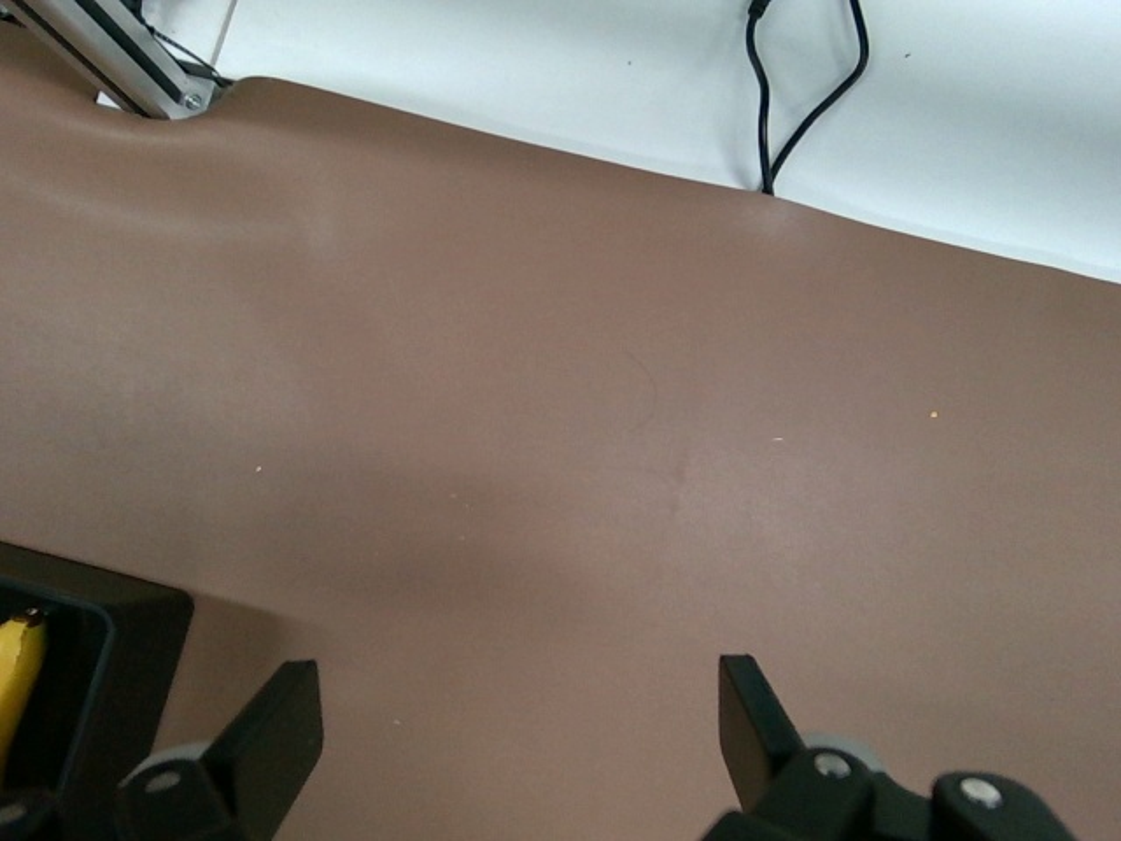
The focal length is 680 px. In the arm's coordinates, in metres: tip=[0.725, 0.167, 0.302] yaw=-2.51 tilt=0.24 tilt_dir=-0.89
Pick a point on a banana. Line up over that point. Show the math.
Banana: pixel (28, 657)
Spot straight below the gripper: (552, 564)
Error right in the picture ≈ -0.343 m
Error up in the picture ≈ -0.052 m
Picture right, in the arm's axes = (cos(yaw), sin(yaw)) = (cos(-2.51), sin(-2.51)) = (-0.807, -0.590)
Picture up, in the arm's axes = (-sin(yaw), cos(yaw)) = (0.590, -0.807)
Move = error right × picture right + error up × picture up = -0.343 × (-0.807, -0.590) + (-0.052) × (0.590, -0.807) = (0.246, 0.244) m
Goal = tip + move = (0.725, 0.167) + (0.246, 0.244) = (0.971, 0.411) m
Distance to move = √(0.246² + 0.244²) = 0.346 m
Lined up already (within 0.02 m)? 0.346 ≥ 0.02, so no
